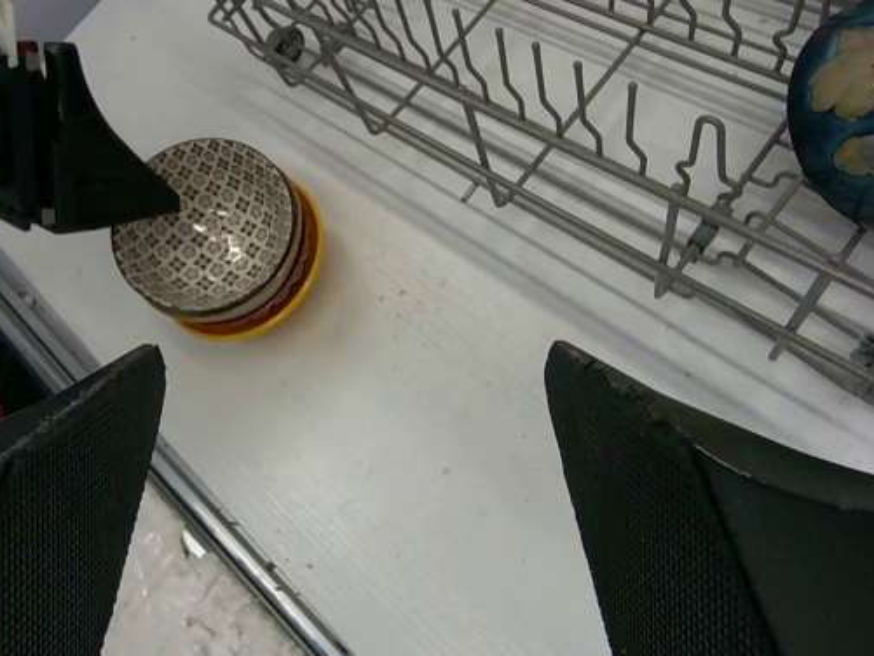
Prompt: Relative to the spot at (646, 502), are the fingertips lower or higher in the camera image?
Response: higher

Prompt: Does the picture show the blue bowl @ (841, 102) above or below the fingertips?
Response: above

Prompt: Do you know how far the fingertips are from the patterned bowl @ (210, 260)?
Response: about 0.290 metres

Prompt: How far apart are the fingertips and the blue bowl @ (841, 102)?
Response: about 0.288 metres

